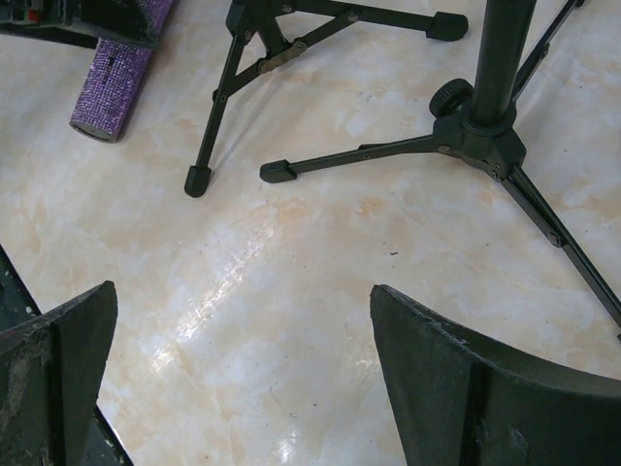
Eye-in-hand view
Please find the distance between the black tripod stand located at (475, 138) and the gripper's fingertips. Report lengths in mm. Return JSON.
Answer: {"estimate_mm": 130}
